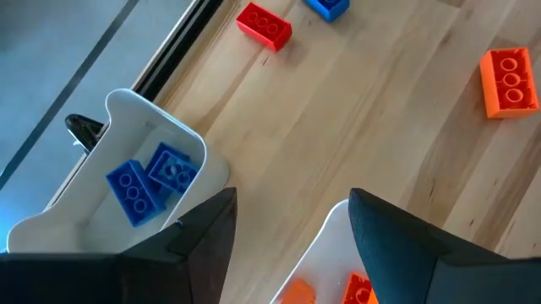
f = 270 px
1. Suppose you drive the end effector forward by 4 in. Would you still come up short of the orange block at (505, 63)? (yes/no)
yes
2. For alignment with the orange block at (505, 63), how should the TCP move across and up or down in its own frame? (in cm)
Move 22 cm right and 5 cm up.
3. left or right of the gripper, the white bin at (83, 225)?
Left, I think.
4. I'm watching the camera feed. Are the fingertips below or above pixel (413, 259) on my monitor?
The fingertips appear above pixel (413, 259) in the camera image.
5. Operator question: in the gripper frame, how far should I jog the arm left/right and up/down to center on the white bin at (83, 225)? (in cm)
You'd move 24 cm left and 14 cm down.
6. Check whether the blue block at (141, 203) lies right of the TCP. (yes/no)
no
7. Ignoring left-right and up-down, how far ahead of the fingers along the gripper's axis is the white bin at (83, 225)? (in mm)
Around 186 mm forward.
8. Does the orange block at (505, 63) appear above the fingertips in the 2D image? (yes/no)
Yes.
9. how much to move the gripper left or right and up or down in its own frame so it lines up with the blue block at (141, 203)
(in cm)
Shift 15 cm left and 9 cm down.
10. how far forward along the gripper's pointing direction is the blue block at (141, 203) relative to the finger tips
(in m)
I'd say 0.16 m.
